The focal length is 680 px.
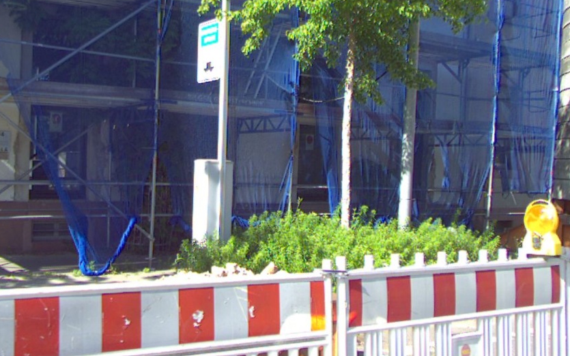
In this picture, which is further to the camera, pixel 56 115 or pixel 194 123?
pixel 194 123

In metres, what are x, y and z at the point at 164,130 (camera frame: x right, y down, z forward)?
(-1.98, -0.76, 11.09)

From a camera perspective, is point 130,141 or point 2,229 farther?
point 130,141

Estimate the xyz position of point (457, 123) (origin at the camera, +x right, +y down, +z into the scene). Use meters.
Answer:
(3.14, -0.99, 13.87)

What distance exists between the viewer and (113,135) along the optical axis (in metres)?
10.8

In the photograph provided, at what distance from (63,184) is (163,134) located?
1.90m

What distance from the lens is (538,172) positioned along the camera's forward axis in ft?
60.9

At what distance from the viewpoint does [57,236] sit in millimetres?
10333

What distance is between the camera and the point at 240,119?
12.3 metres

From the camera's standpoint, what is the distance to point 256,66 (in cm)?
1272

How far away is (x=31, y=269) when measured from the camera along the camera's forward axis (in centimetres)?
867

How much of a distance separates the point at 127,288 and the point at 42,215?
294cm

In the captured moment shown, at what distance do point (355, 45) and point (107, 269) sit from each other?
4.31m

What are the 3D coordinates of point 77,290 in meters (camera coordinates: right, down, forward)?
(-2.43, 1.29, 7.70)

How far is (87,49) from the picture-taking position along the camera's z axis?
8.79 metres

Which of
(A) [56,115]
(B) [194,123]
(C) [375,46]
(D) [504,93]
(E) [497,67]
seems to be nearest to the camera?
(A) [56,115]

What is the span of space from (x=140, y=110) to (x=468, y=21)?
912 cm

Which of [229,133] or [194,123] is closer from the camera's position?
[229,133]

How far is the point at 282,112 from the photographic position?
11.1 metres

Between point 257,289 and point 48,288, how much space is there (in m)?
2.60

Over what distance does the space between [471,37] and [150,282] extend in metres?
8.44

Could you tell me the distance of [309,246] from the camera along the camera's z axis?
8232 millimetres

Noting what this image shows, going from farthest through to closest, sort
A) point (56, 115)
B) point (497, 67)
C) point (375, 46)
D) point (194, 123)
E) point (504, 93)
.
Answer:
point (497, 67) > point (504, 93) > point (194, 123) > point (375, 46) > point (56, 115)
